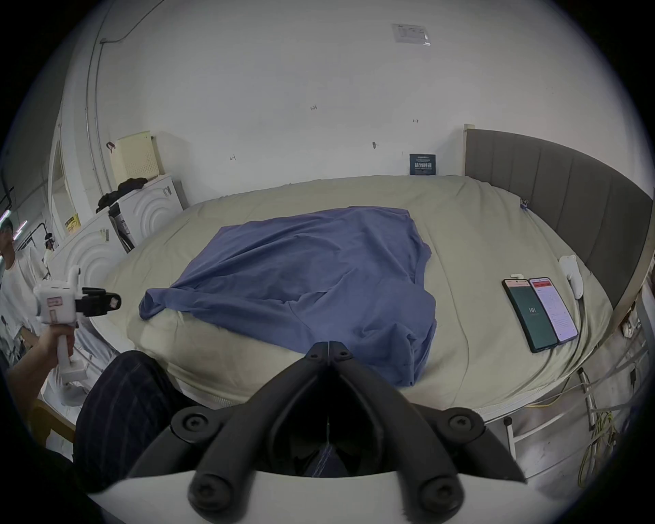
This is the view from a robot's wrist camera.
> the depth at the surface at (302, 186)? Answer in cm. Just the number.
104
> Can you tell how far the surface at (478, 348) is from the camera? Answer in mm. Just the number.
204
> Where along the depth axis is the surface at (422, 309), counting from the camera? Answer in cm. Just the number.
27
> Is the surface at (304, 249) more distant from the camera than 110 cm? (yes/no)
No
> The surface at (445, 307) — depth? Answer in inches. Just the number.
11
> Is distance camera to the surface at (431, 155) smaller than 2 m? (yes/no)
Yes
